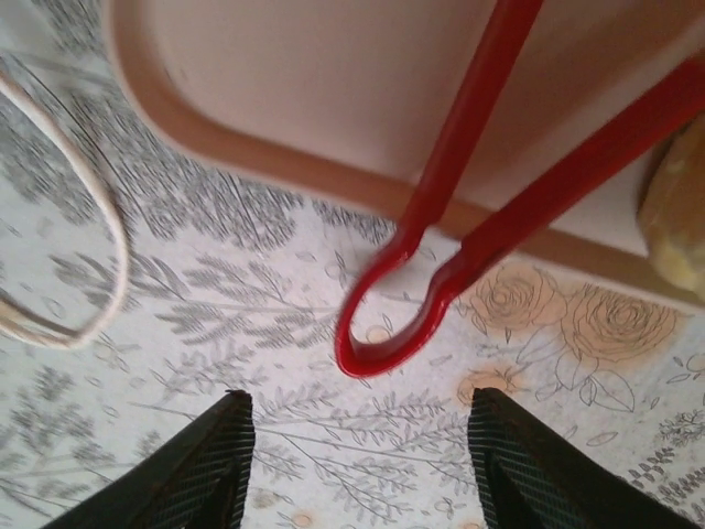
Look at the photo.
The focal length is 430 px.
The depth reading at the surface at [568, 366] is 160 mm.
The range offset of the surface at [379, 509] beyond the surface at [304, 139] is 61 mm.
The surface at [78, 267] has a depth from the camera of 152 mm.
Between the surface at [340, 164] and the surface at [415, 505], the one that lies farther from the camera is the surface at [415, 505].
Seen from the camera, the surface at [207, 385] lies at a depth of 170 mm.
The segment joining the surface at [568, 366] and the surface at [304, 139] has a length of 125 mm.
